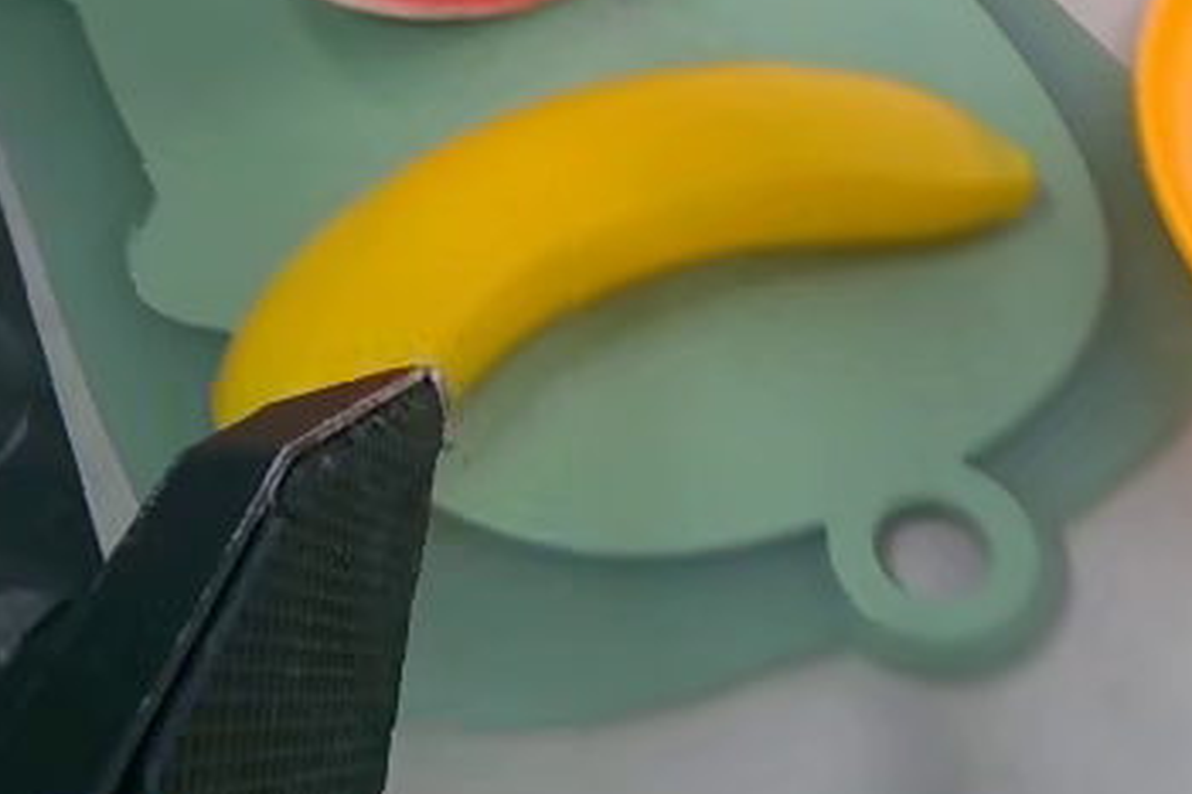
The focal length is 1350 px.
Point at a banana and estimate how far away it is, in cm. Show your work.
Position in the image: (597, 189)
Edge pixels: (236, 332), (950, 103)
Size in pixels = √((950 - 236)² + (332 - 103)²) = 750 px
True size ≈ 12.8 cm
Distance from the camera = focal length × true size / size in pixels = 1350 × 12.8 / 750 = 23.0 cm
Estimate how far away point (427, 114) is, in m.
0.265
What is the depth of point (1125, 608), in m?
0.211
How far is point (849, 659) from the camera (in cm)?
20.1
